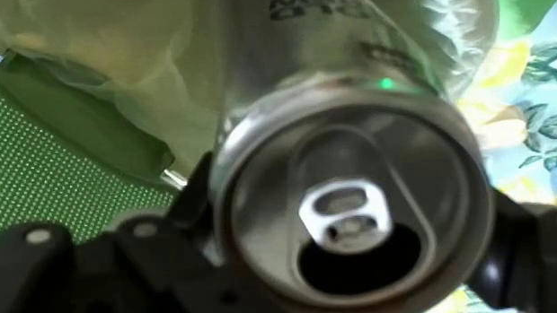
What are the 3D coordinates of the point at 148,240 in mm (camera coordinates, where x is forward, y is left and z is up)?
(118, 23, -15)

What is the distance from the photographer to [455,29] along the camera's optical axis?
32.5 centimetres

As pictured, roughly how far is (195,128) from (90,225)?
0.077m

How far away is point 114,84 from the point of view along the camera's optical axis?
1.169ft

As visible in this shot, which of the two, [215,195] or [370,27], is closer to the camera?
[215,195]

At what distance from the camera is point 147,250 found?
4.52 inches

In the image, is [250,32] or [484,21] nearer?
[250,32]

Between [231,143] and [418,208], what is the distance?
0.039 metres

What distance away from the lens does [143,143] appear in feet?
1.257

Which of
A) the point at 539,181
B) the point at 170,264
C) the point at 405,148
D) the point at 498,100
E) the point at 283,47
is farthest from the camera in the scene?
the point at 539,181

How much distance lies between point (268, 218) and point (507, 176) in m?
0.551

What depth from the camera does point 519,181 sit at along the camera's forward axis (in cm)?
64.4

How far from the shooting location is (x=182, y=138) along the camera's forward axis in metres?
0.366

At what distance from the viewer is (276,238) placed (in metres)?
0.134

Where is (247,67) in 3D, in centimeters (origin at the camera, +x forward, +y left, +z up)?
(15.6, 0.8, 2.1)

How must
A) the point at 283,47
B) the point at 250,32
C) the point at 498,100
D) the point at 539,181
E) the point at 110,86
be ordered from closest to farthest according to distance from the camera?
1. the point at 283,47
2. the point at 250,32
3. the point at 110,86
4. the point at 498,100
5. the point at 539,181

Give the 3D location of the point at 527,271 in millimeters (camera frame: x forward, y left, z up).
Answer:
(139, -48, -22)

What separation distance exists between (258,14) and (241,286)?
100mm

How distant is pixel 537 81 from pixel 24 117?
1.371ft

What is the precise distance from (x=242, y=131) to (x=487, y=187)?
49 mm

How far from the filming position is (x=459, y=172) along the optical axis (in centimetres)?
13.5

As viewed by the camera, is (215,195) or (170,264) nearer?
(170,264)

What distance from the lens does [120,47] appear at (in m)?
0.353
